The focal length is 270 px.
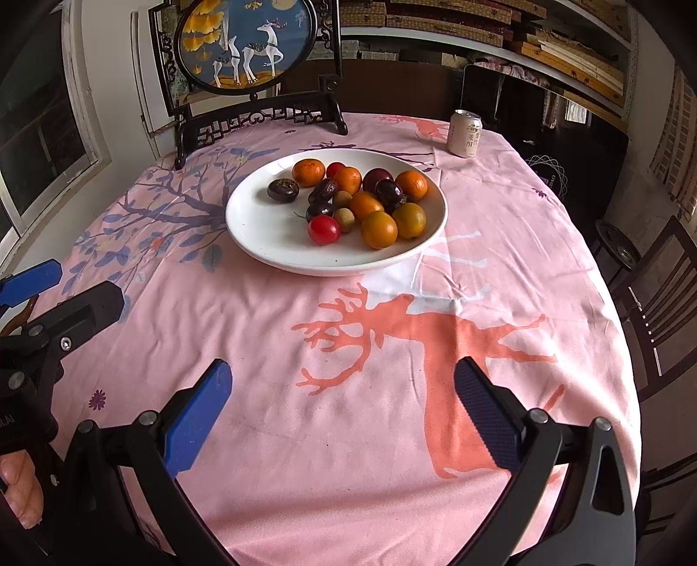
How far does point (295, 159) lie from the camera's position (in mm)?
368

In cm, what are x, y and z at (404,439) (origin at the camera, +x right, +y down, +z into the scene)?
(4.2, 10.9, 16.3)

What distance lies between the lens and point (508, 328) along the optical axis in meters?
0.205

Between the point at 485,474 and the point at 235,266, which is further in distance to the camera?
the point at 235,266

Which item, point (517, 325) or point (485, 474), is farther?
point (517, 325)

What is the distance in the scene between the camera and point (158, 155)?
114.8 cm

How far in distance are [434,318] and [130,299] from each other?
33.1 cm

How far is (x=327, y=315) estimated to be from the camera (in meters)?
0.232

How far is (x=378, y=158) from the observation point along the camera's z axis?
368 mm

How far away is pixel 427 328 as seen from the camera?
0.219 metres

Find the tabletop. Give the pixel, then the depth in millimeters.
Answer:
(305, 348), 212 millimeters

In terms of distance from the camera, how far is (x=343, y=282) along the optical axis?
0.251m

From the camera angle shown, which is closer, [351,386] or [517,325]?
[351,386]

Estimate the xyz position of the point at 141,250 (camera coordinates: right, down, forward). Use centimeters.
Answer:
(-28.7, -4.9, 29.7)

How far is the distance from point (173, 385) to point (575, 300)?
42.0cm

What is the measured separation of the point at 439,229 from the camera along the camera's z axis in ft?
0.823

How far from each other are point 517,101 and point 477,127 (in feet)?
8.234

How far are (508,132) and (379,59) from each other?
6.365 feet
